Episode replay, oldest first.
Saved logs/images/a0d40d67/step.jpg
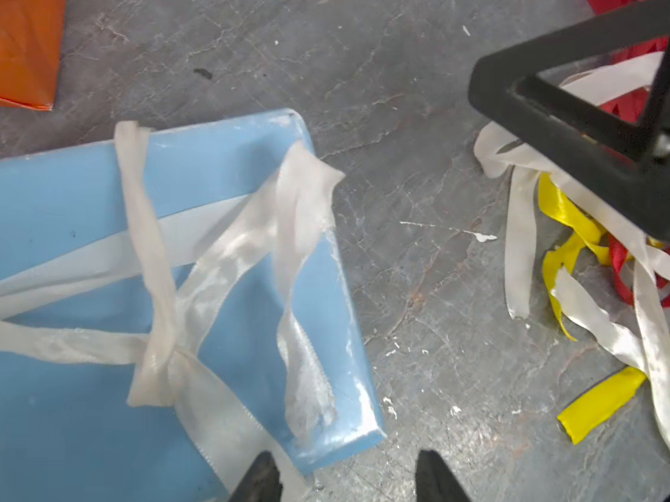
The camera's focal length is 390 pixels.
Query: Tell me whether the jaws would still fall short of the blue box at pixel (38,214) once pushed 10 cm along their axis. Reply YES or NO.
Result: NO
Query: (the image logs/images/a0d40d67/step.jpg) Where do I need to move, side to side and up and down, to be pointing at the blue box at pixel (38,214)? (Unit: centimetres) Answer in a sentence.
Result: Move 10.4 cm left and 3.5 cm up.
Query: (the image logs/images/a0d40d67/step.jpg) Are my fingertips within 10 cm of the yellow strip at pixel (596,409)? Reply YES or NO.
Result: NO
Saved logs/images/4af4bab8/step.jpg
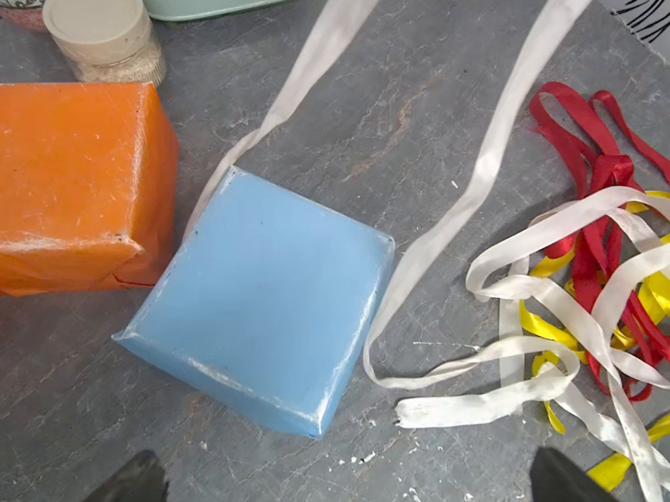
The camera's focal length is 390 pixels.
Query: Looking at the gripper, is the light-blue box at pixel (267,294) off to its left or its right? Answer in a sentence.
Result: I'm going with left.
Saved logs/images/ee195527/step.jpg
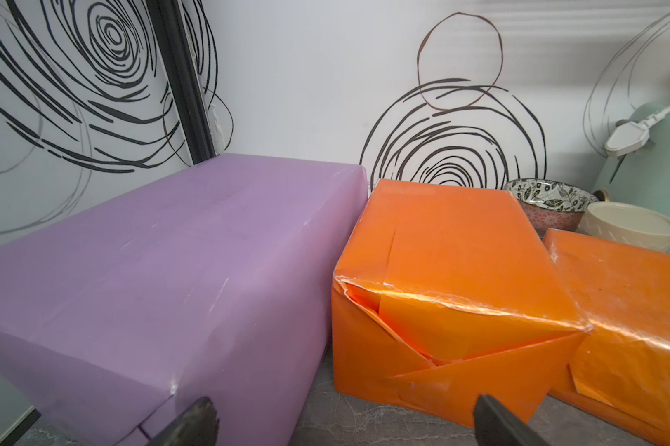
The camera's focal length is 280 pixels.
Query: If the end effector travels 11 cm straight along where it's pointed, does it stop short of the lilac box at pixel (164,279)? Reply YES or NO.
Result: NO
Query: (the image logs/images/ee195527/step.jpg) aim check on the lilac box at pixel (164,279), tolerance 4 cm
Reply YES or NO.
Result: NO
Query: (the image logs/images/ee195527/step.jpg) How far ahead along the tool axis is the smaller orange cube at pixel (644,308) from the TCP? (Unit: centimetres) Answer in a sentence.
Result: The smaller orange cube at pixel (644,308) is 8.9 cm ahead.
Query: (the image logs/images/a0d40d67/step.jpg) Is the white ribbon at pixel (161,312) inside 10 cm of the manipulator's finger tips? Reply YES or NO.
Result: YES
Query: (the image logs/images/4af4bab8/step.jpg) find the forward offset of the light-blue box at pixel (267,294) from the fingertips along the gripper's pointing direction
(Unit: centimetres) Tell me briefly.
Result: 14.9 cm.
